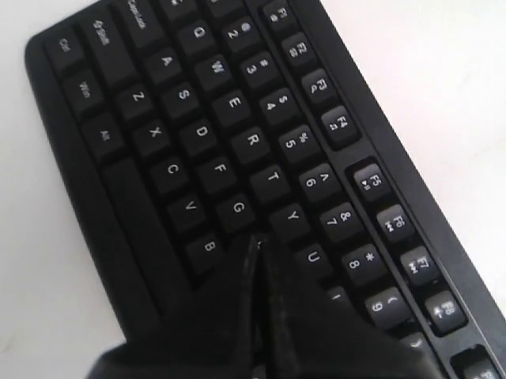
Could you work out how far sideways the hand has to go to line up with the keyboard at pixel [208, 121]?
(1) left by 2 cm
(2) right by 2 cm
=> (1)
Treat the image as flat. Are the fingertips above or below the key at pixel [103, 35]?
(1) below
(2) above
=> (1)
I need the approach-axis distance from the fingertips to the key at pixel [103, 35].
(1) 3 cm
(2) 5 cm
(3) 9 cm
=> (3)
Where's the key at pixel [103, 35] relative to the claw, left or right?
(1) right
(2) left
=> (2)
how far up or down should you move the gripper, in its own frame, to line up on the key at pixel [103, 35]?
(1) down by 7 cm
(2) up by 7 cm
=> (2)
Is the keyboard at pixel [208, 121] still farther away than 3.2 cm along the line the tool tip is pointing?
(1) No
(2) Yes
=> (2)
